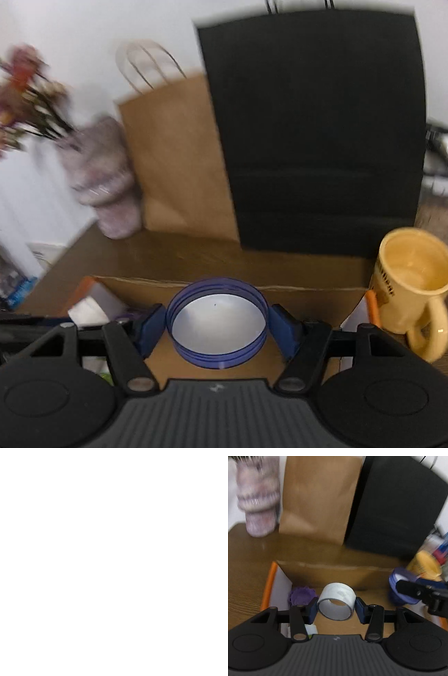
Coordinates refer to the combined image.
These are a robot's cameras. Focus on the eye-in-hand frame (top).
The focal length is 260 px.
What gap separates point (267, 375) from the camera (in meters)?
0.222

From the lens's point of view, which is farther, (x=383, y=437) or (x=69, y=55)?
(x=69, y=55)

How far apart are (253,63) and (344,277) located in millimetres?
283

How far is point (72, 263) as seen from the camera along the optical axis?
0.470 metres

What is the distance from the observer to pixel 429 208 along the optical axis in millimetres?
259

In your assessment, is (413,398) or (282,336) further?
(282,336)

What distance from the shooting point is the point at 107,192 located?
0.434 metres

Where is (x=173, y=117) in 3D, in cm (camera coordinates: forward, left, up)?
(35.8, 7.5, 16.1)

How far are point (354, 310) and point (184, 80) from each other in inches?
14.04

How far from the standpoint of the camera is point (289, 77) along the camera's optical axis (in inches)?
9.31

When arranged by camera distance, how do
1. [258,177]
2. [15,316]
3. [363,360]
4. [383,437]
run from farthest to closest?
[258,177]
[15,316]
[363,360]
[383,437]

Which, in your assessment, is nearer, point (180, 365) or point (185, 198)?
point (180, 365)

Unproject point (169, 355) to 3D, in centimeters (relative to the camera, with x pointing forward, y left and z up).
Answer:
(26.2, 6.3, -15.1)

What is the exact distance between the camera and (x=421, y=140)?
20.9cm

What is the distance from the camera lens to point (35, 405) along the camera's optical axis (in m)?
0.034

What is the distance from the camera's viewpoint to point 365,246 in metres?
0.314

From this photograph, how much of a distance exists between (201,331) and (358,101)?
261 mm

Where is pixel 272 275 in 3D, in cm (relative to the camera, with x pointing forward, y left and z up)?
(34.0, -6.7, -6.9)

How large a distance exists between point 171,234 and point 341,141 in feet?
1.093

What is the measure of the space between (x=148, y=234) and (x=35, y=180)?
1.759 ft

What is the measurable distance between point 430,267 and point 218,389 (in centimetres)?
28.6

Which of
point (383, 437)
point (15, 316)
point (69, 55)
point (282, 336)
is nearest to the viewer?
point (383, 437)

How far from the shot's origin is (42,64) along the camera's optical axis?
0.233 m
